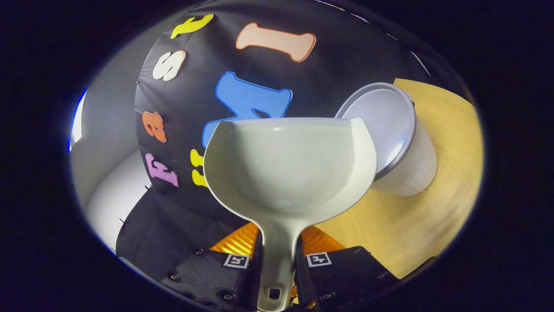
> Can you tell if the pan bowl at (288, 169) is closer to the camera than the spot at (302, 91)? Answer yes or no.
Yes
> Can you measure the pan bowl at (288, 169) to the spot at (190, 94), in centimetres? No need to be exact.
64 centimetres
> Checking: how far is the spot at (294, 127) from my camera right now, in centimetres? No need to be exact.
17 centimetres
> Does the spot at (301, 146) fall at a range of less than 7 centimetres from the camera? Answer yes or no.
No
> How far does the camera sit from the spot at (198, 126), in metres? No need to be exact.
0.58 metres
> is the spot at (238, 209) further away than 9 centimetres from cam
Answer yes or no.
Yes
